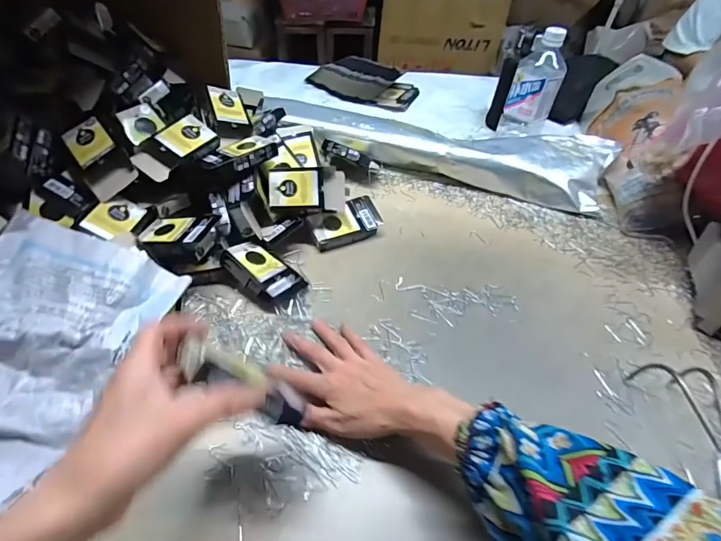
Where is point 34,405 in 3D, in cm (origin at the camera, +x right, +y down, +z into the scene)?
(-29.3, 12.1, 35.1)

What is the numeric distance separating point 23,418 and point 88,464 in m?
0.217

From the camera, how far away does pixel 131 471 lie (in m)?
0.205

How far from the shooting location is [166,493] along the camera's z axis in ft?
1.087

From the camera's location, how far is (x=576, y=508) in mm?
243

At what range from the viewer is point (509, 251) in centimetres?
60.4

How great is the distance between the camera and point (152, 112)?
0.532 meters

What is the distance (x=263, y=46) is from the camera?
240.4 cm

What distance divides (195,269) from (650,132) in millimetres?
705

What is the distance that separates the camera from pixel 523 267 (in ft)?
1.896

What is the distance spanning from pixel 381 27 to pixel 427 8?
0.793 ft

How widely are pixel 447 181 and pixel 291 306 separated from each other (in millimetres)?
379

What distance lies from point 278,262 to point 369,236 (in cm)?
14.1

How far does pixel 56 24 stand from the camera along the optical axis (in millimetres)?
505

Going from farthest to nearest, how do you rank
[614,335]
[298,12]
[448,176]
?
[298,12], [448,176], [614,335]

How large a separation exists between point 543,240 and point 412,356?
29.8 cm

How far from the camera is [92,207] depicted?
1.519 feet

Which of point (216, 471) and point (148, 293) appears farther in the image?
point (148, 293)

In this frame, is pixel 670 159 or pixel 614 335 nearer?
pixel 614 335

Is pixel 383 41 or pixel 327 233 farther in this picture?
pixel 383 41

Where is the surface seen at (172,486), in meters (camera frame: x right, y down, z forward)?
(-0.158, 0.182, 0.336)

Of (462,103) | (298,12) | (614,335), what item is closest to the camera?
(614,335)

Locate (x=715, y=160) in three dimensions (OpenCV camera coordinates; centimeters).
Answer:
(41.0, -12.7, 52.9)
